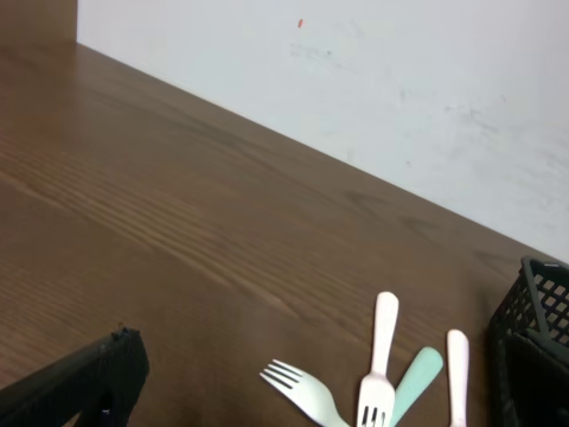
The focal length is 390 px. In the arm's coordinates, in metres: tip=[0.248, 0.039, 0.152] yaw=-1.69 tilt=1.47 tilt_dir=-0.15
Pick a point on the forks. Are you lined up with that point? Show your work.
Forks: at (308, 392)
Where the gripper would land if lowered straight down: below the picture
Offset right in the picture ≈ 0.055 m
Offset up in the picture ≈ 0.104 m
Picture right, in the arm's axes = (cos(yaw), sin(yaw)) = (cos(-1.69), sin(-1.69)) = (-0.119, -0.993)
Picture up, in the arm's axes = (-sin(yaw), cos(yaw)) = (0.993, -0.119)
Move = offset right · picture right + offset up · picture up = 0.055 · (-0.119, -0.993) + 0.104 · (0.993, -0.119) = (0.097, -0.067) m
Goal = tip + move = (0.248, 0.039) + (0.097, -0.067) = (0.345, -0.028) m
Distance to move = √(0.097² + (-0.067)²) = 0.118 m
Lined up (within 0.02 m)? 0.118 ≥ 0.02, so no
